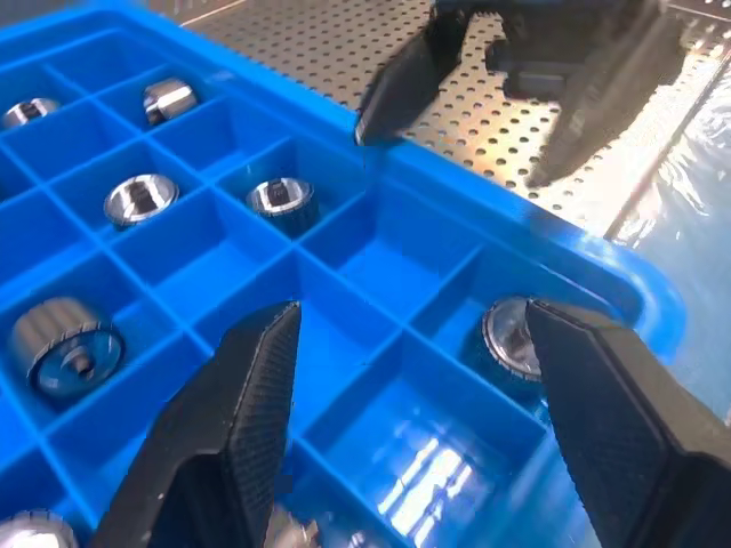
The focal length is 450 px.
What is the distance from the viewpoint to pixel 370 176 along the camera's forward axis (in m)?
0.204

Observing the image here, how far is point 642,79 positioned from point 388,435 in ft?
0.477

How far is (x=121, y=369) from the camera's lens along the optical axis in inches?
7.07

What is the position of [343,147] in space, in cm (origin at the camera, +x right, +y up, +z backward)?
(-1.1, 6.0, -20.7)

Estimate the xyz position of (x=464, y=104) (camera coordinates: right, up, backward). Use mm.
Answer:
(73, 129, -331)

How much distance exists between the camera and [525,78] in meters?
0.185

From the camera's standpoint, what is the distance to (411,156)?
18.7cm

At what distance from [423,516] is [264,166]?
16.9 centimetres

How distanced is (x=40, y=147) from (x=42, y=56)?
6.8cm

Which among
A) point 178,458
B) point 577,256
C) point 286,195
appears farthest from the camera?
point 286,195

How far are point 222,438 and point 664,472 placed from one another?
0.061m

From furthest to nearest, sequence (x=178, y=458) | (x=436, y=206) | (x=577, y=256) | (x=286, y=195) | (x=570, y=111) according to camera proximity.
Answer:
(x=286, y=195), (x=436, y=206), (x=577, y=256), (x=570, y=111), (x=178, y=458)

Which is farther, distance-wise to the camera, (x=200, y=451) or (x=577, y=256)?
(x=577, y=256)

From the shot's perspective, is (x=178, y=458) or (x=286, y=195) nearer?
(x=178, y=458)

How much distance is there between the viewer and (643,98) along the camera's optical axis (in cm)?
14.1

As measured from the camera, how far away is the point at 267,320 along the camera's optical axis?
8.7 cm

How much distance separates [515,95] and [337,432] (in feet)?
0.517

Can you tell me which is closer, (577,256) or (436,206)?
(577,256)

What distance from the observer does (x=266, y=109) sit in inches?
9.11

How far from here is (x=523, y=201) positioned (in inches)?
6.67

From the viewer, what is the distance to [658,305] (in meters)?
0.141

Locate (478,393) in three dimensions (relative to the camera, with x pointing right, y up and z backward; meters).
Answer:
(0.038, -0.039, -0.151)
